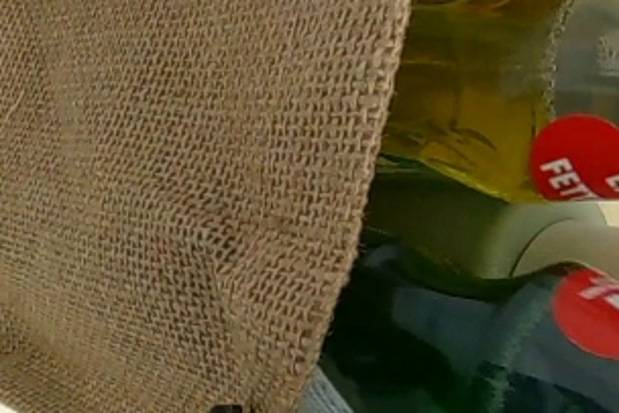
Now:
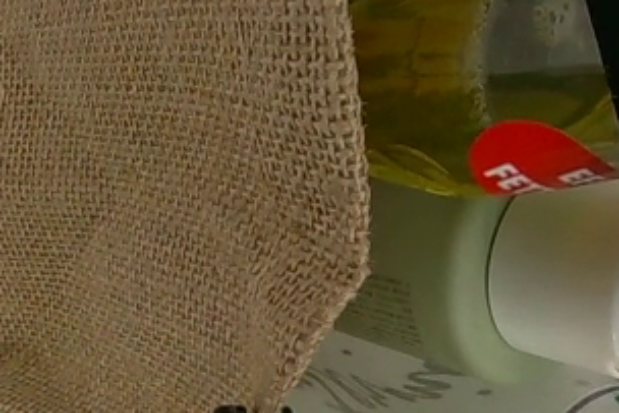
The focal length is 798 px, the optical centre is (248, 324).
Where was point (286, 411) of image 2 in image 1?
moved
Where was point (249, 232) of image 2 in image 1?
moved
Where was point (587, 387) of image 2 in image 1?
out of view
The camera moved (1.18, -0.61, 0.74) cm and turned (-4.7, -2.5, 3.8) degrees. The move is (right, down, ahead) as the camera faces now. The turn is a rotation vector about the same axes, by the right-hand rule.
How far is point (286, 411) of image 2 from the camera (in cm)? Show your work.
In image 1: it moved, so can't triangulate
Estimated depth ~ 13.8 cm
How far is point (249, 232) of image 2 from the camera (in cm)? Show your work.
In image 1: it moved, so can't triangulate
Estimated depth ~ 14.1 cm
